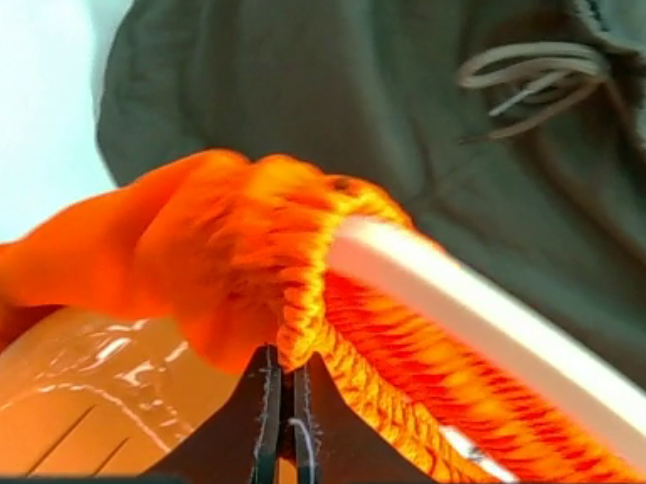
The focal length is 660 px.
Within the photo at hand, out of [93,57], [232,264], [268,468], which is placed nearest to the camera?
[268,468]

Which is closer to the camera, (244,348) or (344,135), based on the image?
(244,348)

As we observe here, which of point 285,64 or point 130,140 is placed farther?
point 130,140

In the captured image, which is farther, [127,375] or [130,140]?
[130,140]

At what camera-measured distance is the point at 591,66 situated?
0.301 metres

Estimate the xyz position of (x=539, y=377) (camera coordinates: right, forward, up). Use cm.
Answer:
(4.2, 12.8, -2.7)

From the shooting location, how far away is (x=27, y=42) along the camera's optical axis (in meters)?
0.519

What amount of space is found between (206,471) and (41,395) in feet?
1.234

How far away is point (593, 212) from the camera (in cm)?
35.6

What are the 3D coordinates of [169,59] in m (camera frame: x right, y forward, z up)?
(-0.117, 0.500, 0.137)

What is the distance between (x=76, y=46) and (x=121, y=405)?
0.302 metres

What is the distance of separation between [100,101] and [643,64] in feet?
1.329

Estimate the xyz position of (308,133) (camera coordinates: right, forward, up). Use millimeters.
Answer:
(-10, 440, 71)

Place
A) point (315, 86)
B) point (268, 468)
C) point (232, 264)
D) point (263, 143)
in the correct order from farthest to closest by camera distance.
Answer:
point (263, 143)
point (315, 86)
point (232, 264)
point (268, 468)

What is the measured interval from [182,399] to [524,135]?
259mm

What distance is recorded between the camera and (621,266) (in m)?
0.360

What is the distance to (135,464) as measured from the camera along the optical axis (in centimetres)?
42.8

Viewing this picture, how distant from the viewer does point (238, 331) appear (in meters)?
0.148

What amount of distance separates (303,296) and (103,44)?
50.5 cm

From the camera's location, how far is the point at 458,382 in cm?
16.8

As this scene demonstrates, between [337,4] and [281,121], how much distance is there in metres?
0.105

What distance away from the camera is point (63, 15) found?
54.7 centimetres

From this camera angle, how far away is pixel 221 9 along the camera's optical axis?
1.471ft
